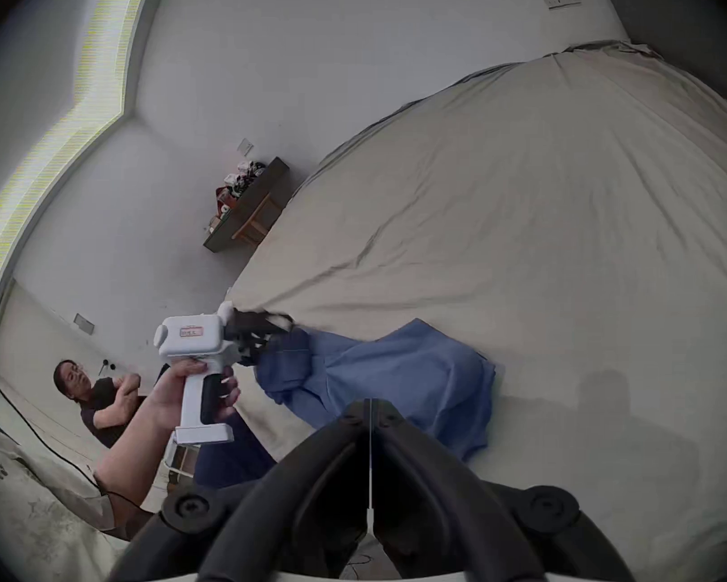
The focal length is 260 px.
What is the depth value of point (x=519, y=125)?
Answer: Depth: 16.8 inches.
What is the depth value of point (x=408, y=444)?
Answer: Depth: 2.9 inches.
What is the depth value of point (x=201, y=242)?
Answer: Depth: 82.1 inches.
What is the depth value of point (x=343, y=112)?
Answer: Depth: 49.6 inches.
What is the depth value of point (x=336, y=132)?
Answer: Depth: 55.0 inches.
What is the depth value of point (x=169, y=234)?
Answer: Depth: 73.3 inches.
